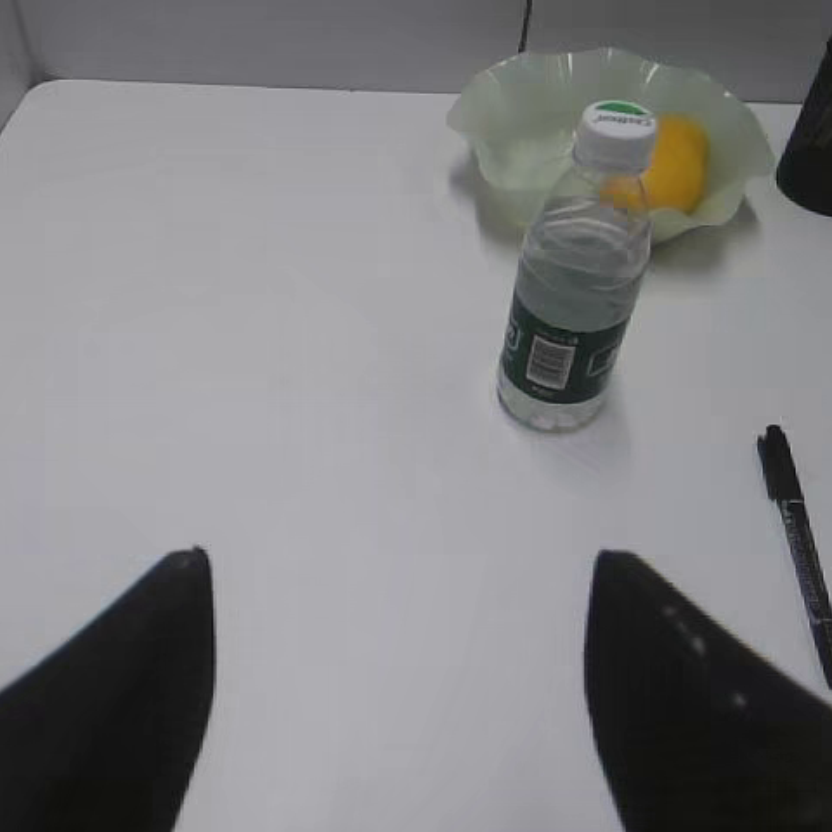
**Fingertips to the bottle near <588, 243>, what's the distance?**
Approximately 28.8 centimetres.

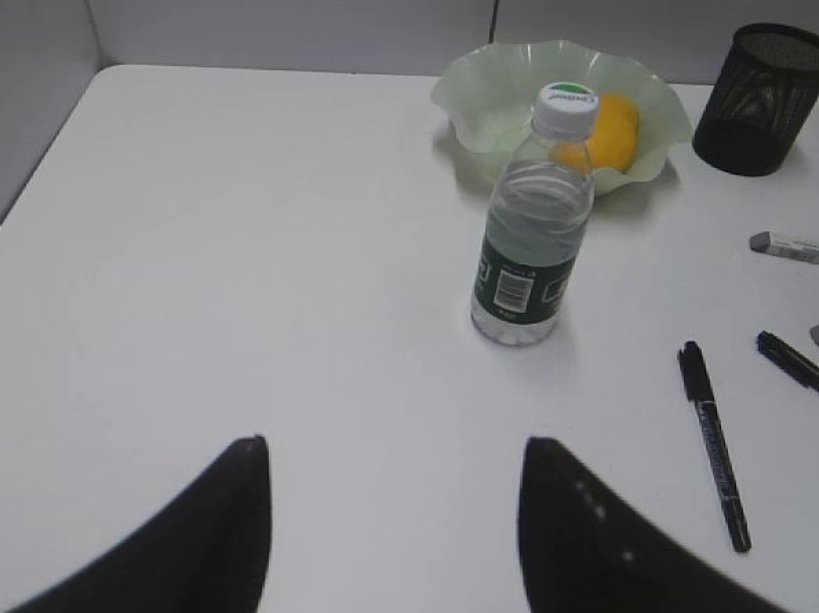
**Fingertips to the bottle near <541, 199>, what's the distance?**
Approximately 28.5 centimetres.

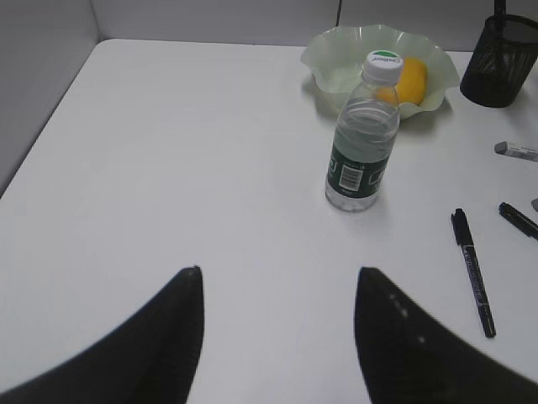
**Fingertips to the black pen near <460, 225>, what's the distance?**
Approximately 37.6 centimetres.

